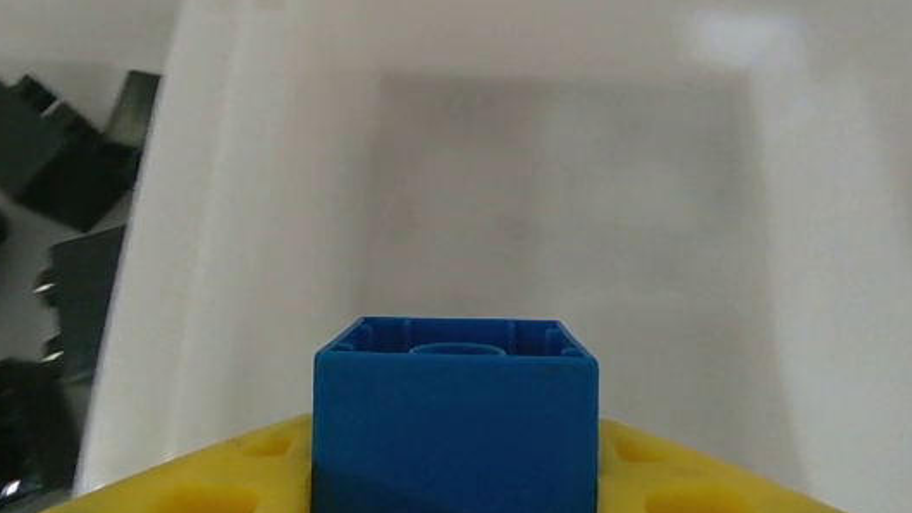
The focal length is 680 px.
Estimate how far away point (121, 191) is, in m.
0.18
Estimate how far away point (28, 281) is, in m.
0.18
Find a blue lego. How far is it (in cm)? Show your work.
Position in the image: (455, 438)
Endpoints: (314, 459), (597, 459)
Apparent size = 597 - 314 = 283 px
Physical size: about 3.2 cm
Distance from the camera = focal length * physical size / apparent size = 680 * 3.2 / 283 = 7.7 cm
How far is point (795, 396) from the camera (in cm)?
13.7
